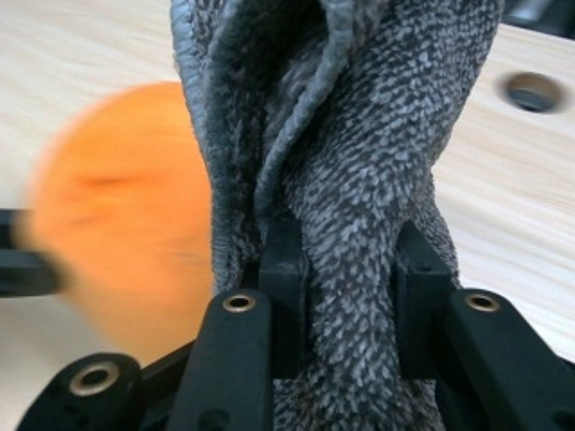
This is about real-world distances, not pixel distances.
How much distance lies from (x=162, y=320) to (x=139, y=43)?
326 millimetres

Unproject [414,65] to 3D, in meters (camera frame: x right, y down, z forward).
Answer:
(0.025, -0.029, 0.075)

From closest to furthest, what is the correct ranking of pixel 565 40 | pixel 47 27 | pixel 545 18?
pixel 565 40
pixel 47 27
pixel 545 18

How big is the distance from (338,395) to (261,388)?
0.026 meters

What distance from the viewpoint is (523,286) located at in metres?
0.210

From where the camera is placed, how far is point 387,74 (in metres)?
0.075

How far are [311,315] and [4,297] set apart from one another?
155mm

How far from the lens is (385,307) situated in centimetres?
7.4

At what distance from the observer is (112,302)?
0.145 metres

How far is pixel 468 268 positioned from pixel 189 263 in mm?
164

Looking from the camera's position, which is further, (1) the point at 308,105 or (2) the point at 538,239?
(2) the point at 538,239

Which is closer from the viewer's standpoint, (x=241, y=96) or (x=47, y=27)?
(x=241, y=96)

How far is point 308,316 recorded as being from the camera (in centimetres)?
7.6

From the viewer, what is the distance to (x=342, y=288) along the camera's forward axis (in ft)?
0.243

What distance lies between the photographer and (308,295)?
0.077m

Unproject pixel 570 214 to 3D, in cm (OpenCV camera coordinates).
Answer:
(17.5, -0.1, 23.3)

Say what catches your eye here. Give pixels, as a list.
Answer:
- orange plush [119, 216]

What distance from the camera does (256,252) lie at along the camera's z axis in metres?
0.092
